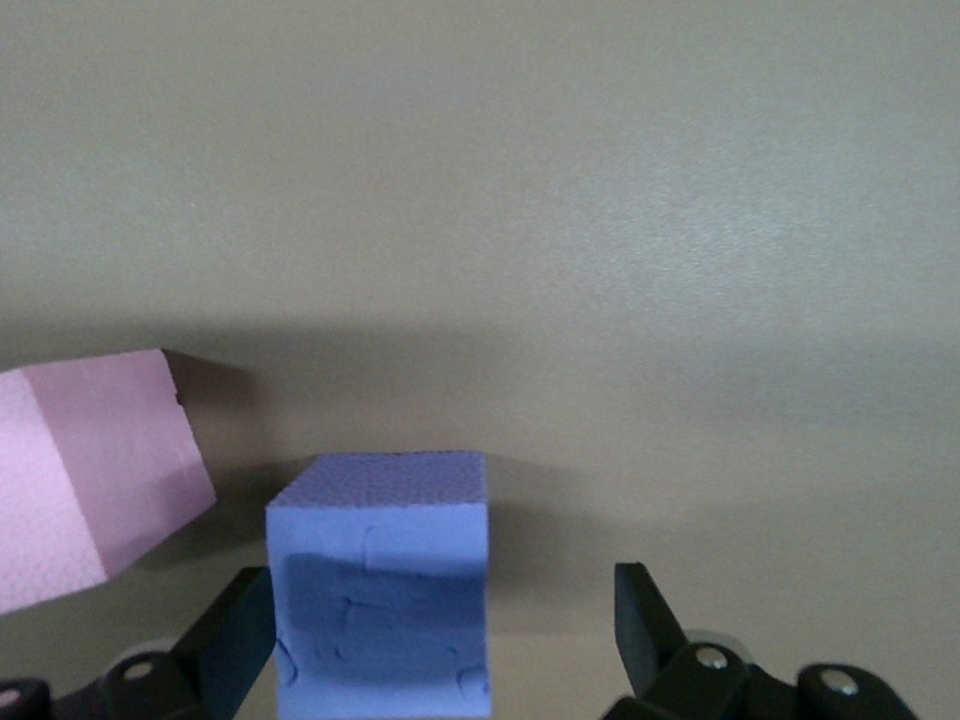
Looking at the image, is the pink block at [105, 476] situated on the gripper's left or right?
left
Looking at the image, is the blue block at [375, 536] situated on the gripper's left or right?
left
Before grasping, in my camera's picture, do I need to go up or down to point straight at the pink block at [105, 476]?
up
